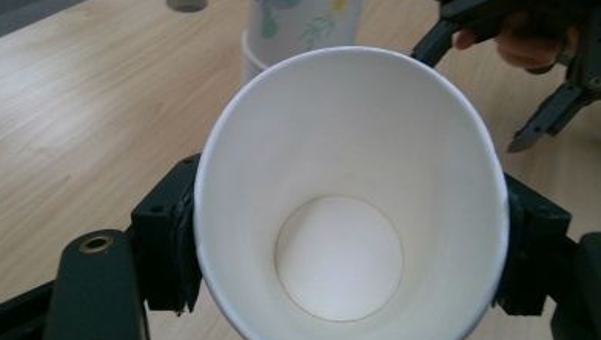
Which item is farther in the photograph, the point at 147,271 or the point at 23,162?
the point at 23,162

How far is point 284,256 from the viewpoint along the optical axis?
0.414 ft

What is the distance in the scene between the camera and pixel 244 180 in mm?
90

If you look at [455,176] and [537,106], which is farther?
[537,106]

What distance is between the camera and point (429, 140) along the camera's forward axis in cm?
8.6

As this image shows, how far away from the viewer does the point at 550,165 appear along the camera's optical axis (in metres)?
0.33

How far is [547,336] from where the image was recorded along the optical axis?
0.23m

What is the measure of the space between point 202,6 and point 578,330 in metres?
0.45

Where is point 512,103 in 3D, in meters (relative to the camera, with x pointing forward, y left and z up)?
(0.376, -0.237, 0.074)

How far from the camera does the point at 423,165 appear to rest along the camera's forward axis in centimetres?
9.1

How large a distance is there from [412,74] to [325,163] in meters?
0.05

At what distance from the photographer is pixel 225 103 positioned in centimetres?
31.5

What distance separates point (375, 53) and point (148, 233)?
0.210 ft

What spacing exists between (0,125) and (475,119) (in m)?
0.34

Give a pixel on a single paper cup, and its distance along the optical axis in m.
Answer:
(350,199), 0.134 m

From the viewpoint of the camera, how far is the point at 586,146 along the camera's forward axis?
350 millimetres

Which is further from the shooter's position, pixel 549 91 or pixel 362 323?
pixel 549 91

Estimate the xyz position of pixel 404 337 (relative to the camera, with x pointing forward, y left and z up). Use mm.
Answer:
(71, -22, -36)
